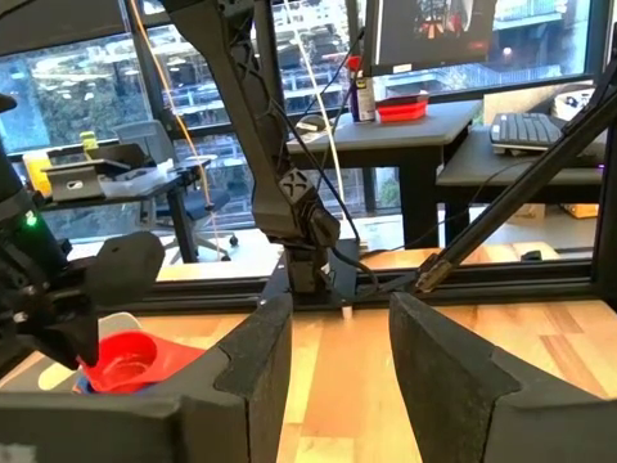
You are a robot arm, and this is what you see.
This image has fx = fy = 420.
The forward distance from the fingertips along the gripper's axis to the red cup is twenty-two centimetres.
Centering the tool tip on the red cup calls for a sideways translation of sixteen centimetres left.
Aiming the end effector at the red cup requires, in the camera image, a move down.
